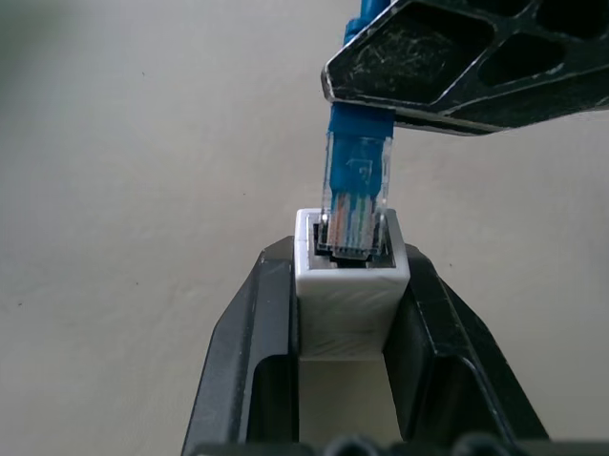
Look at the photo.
Out of the spot at column 352, row 301 and the spot at column 178, row 174, which is closer in?
A: the spot at column 352, row 301
B: the spot at column 178, row 174
Answer: A
Out of the spot at column 91, row 317 and the small white coupler near column 348, row 295, which is closer in?
A: the small white coupler near column 348, row 295
B: the spot at column 91, row 317
Answer: A
Out of the spot at column 71, row 384 and the spot at column 128, row 170, which is closer in?
A: the spot at column 128, row 170
B: the spot at column 71, row 384
Answer: B
